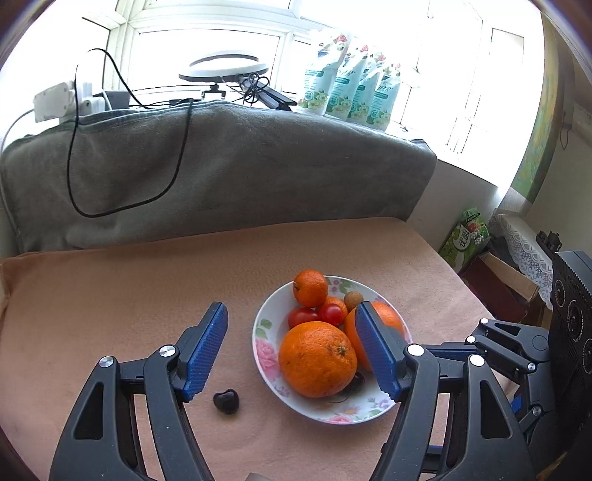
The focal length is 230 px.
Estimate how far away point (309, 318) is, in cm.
22.8
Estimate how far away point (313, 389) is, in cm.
15.4
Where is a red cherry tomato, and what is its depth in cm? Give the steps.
Position in the image: (300, 314)
Edges: (288, 320), (315, 311)
Size in the image = sqrt((315 - 288)^2 + (320 - 311)^2) = 28 px
True size ≈ 3.0 cm
Depth = focal length * true size / size in the image = 230 * 3.0 / 28 = 24.6 cm
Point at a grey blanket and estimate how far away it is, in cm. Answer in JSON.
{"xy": [254, 167], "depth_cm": 27.3}
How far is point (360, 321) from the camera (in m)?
0.104
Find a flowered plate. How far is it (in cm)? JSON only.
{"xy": [366, 404], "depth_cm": 16.7}
